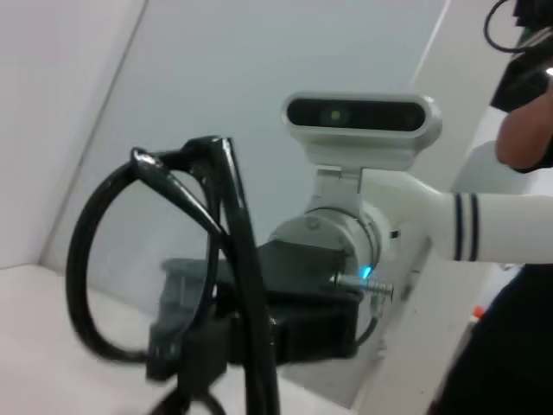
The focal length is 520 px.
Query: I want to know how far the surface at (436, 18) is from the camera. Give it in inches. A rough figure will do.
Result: 27
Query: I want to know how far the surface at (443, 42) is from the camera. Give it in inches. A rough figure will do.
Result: 64
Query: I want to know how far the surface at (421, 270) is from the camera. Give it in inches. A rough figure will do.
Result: 70
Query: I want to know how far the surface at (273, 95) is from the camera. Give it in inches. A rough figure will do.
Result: 28
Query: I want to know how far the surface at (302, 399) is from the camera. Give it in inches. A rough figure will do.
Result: 27
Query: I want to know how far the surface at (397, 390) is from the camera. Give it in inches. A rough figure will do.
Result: 69
